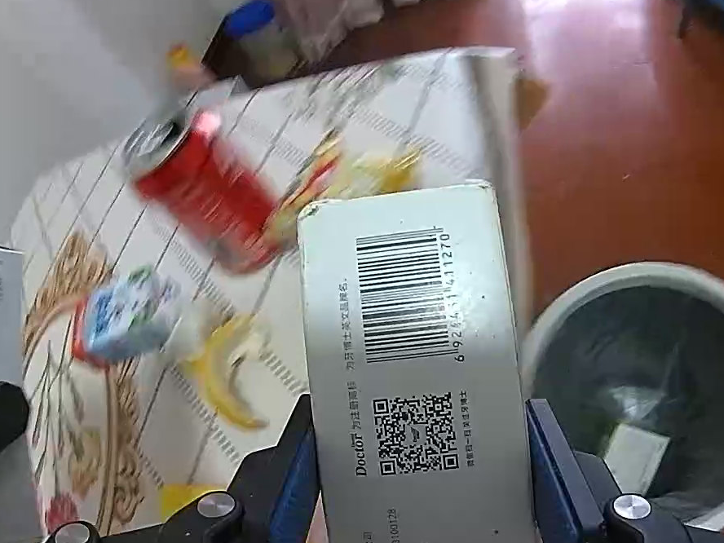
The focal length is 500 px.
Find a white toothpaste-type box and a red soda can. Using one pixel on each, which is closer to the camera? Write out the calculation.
White toothpaste-type box: at (410, 336), depth ≈ 9.4 cm
Red soda can: at (179, 162), depth ≈ 23.5 cm
Depths: 9.4 < 23.5
Answer: white toothpaste-type box
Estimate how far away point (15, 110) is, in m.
0.617
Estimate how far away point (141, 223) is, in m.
0.378
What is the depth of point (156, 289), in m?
0.307
